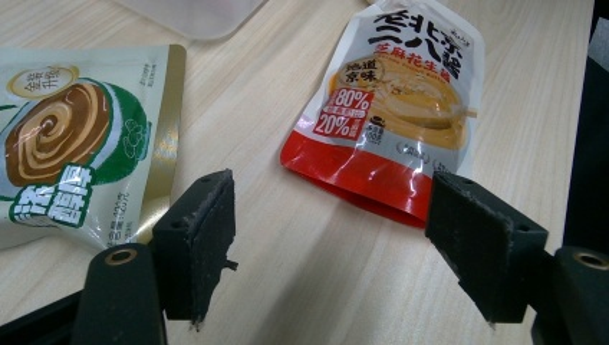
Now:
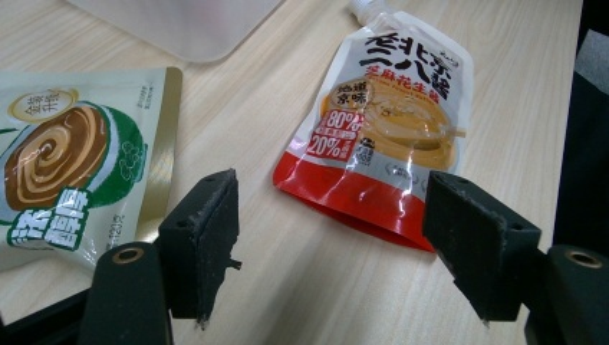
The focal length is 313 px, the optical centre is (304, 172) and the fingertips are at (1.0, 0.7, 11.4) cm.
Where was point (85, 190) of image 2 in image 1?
[88, 167]
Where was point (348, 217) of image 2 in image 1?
[358, 197]
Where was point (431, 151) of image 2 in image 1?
[442, 131]
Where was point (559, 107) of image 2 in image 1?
[572, 88]
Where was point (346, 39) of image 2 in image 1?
[354, 17]
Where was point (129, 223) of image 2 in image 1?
[134, 201]
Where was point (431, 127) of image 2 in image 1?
[442, 106]
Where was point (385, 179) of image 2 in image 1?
[396, 158]
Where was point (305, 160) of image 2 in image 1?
[312, 139]
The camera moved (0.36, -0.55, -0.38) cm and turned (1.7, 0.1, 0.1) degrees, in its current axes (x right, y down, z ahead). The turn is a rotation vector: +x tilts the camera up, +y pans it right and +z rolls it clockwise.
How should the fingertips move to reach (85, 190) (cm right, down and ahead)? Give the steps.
Same point in image 1: (88, 167)
Lens distortion: small
Corrected for the turn = (88, 167) rotated by (-1.7, -0.1, -0.1) degrees = (87, 177)
Shift in y = 177 - 190 = -13 px
Pixels from centre = 177 - 172 = 5 px
Depth = (focal length * move down - pixels from centre * move ahead) / shift = (313 * (-0.55) - 5 * (-0.38)) / (-13) = (-172.15 - (-1.9)) / (-13) = -170.25 / (-13) = 13.1 cm
Right of the camera = (x - centre x) * depth / focal length = (85 - 304) * 13.1 / 313 = -9.2 cm
Down from the camera = (y - centre y) * depth / focal length = (190 - 172) * 13.1 / 313 = 0.8 cm
Offset = (right, down, depth) - fingertips = (-9.2, 0.8, 13.1) - (1.0, 0.7, 11.4) = (-10.2, 0.1, 1.7) cm
Between the fingers? no
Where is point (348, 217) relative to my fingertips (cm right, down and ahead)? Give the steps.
Same point in image 1: (358, 197)
Lens distortion: small
Corrected for the turn = (358, 197) rotated by (-1.7, -0.1, -0.1) degrees = (358, 206)
Shift in y = 206 - 217 = -11 px
Pixels from centre = 206 - 172 = 34 px
Depth = (focal length * move down - pixels from centre * move ahead) / shift = (313 * (-0.55) - 34 * (-0.38)) / (-11) = (-172.15 - (-12.92)) / (-11) = -159.23 / (-11) = 14.5 cm
Right of the camera = (x - centre x) * depth / focal length = (348 - 304) * 14.5 / 313 = 2.0 cm
Down from the camera = (y - centre y) * depth / focal length = (217 - 172) * 14.5 / 313 = 2.1 cm
Offset = (right, down, depth) - fingertips = (2.0, 2.1, 14.5) - (1.0, 0.7, 11.4) = (1.0, 1.4, 3.1) cm
Between the fingers? no
